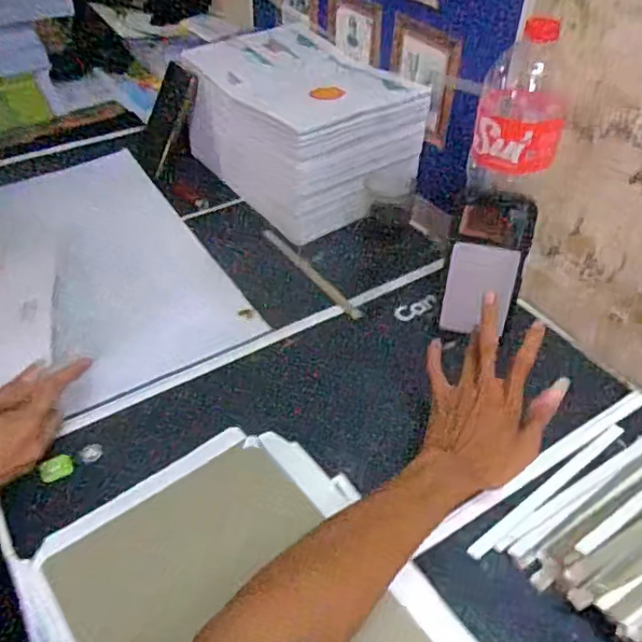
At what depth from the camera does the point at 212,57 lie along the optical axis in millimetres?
925

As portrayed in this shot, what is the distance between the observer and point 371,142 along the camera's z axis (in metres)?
0.803

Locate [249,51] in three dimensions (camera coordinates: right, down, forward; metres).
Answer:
(-0.107, -0.404, 0.924)

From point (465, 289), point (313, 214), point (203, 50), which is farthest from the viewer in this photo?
point (203, 50)

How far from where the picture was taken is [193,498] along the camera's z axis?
56.1cm

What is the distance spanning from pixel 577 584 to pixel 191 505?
328 mm

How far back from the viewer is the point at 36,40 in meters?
1.014

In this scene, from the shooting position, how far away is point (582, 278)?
0.734 metres

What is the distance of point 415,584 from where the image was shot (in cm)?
49.7

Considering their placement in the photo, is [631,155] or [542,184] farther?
[542,184]

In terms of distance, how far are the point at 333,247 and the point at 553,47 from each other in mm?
345

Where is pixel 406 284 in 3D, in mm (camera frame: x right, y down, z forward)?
(106, -45, 764)

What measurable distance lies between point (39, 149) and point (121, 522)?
2.209 ft

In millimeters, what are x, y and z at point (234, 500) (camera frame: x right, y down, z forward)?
(-79, 162, 558)

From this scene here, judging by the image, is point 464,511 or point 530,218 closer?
point 464,511

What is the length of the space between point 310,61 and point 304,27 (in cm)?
11.9

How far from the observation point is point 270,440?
604 mm

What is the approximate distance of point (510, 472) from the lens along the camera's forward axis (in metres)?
0.528

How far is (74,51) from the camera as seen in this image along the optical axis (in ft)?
3.393

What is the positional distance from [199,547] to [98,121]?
75.3 centimetres

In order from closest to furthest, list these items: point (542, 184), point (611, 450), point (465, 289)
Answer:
1. point (611, 450)
2. point (465, 289)
3. point (542, 184)

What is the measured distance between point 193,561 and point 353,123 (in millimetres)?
534

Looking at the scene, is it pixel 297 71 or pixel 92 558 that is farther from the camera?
pixel 297 71
